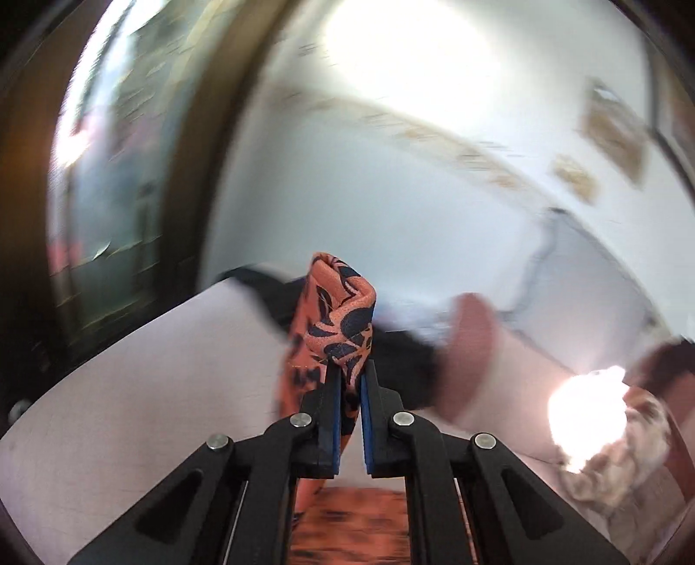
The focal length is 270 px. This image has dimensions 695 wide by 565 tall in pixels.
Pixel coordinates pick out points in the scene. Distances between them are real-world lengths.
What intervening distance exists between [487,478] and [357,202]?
797 mm

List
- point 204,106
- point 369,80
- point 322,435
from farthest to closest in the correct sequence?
point 369,80
point 204,106
point 322,435

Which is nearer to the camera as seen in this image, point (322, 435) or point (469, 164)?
point (322, 435)

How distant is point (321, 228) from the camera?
0.831 meters

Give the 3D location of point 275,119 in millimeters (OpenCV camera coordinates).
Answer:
(-235, -597, 737)

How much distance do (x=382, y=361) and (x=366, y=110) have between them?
0.706 m

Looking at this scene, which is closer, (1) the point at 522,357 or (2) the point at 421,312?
(1) the point at 522,357

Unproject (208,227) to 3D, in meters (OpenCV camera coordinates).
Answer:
(-0.486, -0.249, 0.841)

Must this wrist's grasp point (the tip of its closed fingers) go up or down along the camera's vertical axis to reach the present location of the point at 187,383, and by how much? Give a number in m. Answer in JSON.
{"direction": "down", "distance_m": 0.095}

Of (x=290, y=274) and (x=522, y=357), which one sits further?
(x=290, y=274)

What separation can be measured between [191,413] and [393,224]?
690 millimetres

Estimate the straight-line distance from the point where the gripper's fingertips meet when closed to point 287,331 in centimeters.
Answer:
41.1

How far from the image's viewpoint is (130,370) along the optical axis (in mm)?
295

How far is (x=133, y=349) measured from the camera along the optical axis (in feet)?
1.079

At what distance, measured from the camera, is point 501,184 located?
62.0cm

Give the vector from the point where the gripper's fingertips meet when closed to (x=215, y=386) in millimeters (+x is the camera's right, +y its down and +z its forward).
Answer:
(-200, 102, 231)

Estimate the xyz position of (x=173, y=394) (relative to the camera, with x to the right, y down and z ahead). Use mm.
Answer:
(-249, 140, 310)

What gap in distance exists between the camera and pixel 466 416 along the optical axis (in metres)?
0.517

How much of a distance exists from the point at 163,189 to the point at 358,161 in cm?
57.4

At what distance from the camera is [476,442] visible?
0.063m

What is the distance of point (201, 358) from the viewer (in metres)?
0.392

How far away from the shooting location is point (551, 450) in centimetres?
48.4

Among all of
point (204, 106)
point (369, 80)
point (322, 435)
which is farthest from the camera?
point (369, 80)

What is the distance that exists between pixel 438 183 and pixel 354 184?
25.0 cm

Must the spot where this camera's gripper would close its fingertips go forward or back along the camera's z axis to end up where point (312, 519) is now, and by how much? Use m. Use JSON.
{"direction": "forward", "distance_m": 0.071}

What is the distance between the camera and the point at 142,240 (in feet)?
1.932

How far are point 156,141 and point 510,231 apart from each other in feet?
3.216
